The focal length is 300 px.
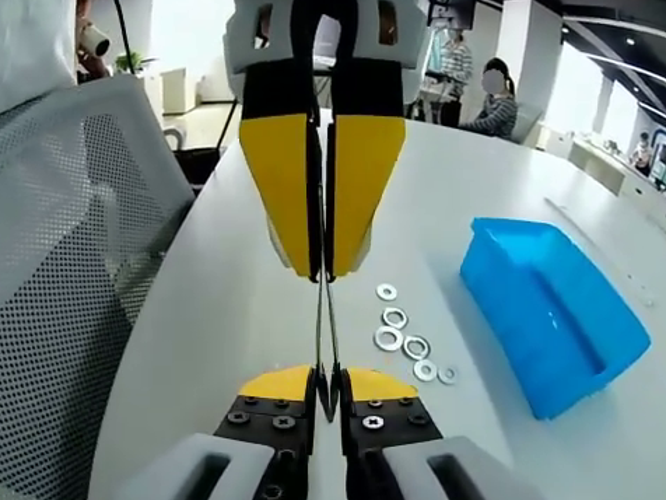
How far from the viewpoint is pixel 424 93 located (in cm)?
196.7

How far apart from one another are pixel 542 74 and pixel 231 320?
4813 millimetres

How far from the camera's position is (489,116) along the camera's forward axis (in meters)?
1.802

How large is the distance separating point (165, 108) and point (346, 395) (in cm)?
445.4

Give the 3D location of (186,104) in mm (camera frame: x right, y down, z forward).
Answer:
(-2055, -2016, 3415)

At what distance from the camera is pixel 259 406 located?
0.248 feet

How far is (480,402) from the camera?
0.149 metres

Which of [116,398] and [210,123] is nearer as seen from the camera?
[116,398]

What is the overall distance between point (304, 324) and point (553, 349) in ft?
0.526

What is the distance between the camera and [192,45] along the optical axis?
324.7cm

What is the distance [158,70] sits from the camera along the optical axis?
9.386 feet

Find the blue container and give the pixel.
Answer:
(553, 304)

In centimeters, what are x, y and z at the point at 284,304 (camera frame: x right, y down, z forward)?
(-3.3, 3.8, 20.1)

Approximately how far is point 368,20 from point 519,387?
222 mm

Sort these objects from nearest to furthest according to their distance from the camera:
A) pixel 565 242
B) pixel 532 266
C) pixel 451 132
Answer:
pixel 565 242 < pixel 532 266 < pixel 451 132

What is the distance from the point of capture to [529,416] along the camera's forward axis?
5.41 inches

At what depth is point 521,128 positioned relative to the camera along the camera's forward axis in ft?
5.863

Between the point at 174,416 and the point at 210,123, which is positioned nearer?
the point at 174,416

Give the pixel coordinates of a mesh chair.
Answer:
[37, 272]
